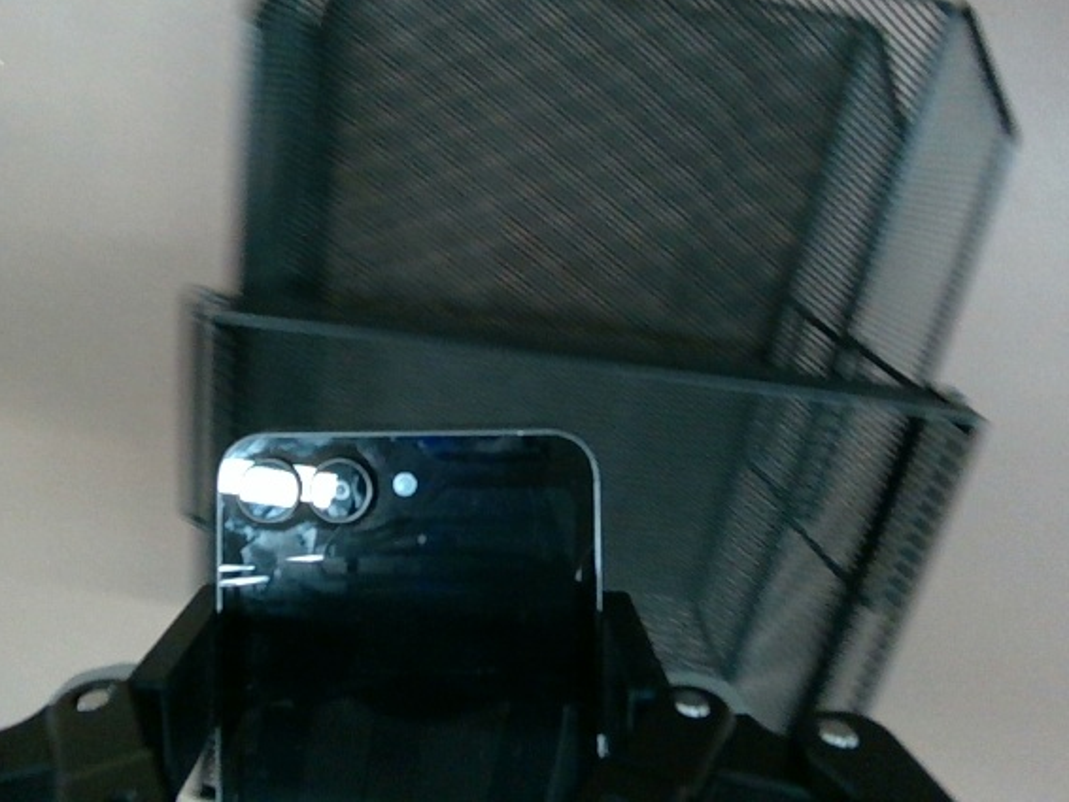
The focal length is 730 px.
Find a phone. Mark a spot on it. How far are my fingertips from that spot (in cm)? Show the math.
Where the fingertips would meet: at (421, 617), depth ≈ 16.4 cm
Phone: at (412, 585), depth ≈ 13.7 cm
Forward = object depth - fingertip depth = 13.7 - 16.4 = -2.7 cm
Right of the fingertips ≈ 0.0 cm
Down from the fingertips ≈ -1.6 cm
Straight-line distance = sqrt(forward^2 + right^2 + down^2) = sqrt((-2.7)^2 + 0.0^2 + (-1.6)^2) = 3.1 cm
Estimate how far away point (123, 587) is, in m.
0.43
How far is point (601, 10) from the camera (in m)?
0.33
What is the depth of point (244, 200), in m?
0.25
